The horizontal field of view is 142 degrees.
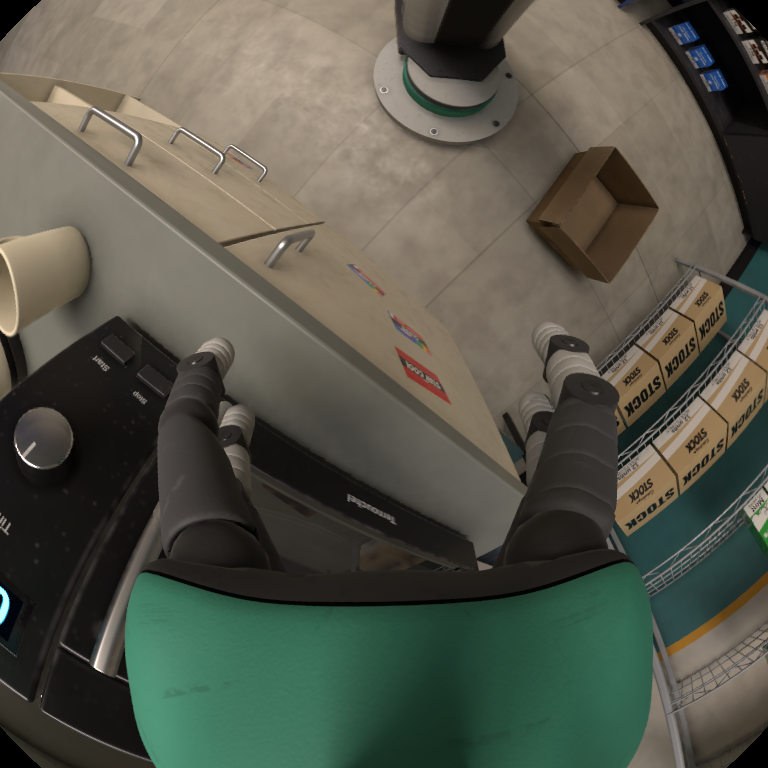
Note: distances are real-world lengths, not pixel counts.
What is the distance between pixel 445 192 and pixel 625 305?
0.941 meters

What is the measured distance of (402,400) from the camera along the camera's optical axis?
275 mm

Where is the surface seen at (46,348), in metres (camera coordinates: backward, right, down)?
(-0.226, -0.435, -0.046)

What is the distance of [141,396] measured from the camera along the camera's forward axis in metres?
0.182

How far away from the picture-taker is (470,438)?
0.410 meters

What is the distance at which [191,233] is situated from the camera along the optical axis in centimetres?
19.8

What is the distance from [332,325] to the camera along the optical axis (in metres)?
0.331

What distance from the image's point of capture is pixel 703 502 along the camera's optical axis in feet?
2.221

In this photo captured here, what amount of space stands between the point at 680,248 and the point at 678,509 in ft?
3.867

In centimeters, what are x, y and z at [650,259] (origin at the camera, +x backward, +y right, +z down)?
(-94.3, 119.0, -55.6)

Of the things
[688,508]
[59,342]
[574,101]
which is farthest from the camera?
[688,508]

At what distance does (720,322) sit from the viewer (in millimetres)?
759

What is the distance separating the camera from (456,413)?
17.31 inches

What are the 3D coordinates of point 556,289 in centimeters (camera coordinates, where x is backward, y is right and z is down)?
(-104.8, 67.6, -37.0)

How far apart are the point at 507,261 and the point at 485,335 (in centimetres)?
30.1

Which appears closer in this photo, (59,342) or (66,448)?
(66,448)

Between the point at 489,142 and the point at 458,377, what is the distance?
839 mm

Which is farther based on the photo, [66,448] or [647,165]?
[647,165]

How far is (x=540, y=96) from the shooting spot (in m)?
0.657

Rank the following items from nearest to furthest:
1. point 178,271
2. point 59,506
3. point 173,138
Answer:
1. point 59,506
2. point 178,271
3. point 173,138

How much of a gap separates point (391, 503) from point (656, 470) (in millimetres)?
941

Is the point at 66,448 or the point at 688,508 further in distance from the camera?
the point at 688,508

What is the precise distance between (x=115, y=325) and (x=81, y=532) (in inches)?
6.94
